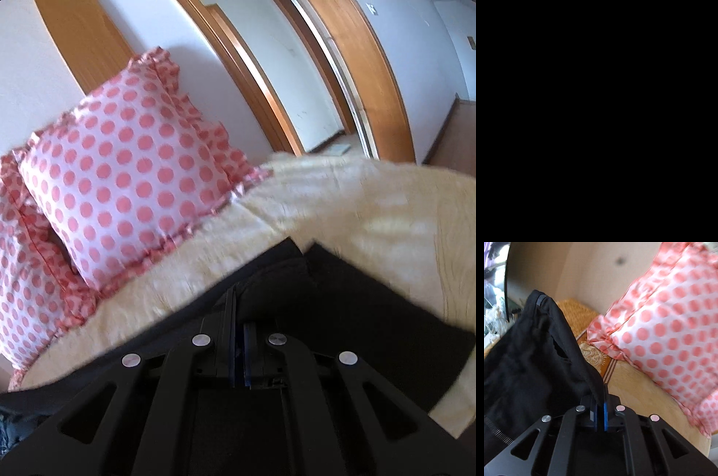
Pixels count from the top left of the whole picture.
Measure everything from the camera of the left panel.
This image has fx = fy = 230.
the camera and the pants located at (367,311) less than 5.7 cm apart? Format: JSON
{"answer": false}
